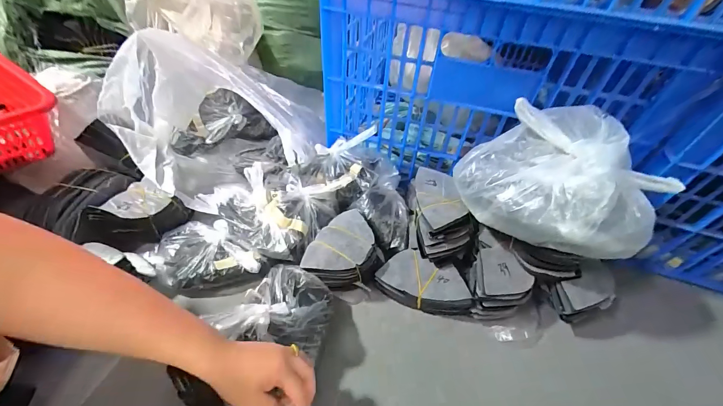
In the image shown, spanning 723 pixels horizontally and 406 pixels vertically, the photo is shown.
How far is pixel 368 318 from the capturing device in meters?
0.561

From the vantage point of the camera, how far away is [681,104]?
46.1 centimetres

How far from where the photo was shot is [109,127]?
0.622 meters

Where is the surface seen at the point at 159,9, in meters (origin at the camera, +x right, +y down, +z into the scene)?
(-0.478, -0.459, 0.742)

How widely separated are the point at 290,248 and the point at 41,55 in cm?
81.5

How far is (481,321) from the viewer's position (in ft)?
1.850

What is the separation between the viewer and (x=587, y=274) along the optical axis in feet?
1.804

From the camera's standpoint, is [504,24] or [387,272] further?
[387,272]

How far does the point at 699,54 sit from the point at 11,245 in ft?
2.610

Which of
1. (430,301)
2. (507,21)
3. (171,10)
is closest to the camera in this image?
(507,21)

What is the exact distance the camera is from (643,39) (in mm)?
424

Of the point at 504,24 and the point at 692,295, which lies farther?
the point at 692,295

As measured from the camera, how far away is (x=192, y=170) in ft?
2.562

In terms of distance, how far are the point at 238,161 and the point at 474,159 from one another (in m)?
0.556

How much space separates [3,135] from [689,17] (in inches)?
41.26

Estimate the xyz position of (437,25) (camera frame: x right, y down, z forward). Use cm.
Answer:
(12.2, -28.8, 50.7)

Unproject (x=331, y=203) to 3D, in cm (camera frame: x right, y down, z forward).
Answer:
(-6.4, 0.0, 66.4)

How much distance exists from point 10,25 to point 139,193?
56.9 cm

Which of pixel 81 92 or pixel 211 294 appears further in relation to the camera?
pixel 81 92

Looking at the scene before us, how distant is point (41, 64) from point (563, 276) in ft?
4.079

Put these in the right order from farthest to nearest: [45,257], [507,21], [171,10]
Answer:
[171,10] → [507,21] → [45,257]

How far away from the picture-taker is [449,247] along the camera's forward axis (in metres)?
0.583

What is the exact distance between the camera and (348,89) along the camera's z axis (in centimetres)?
76.6
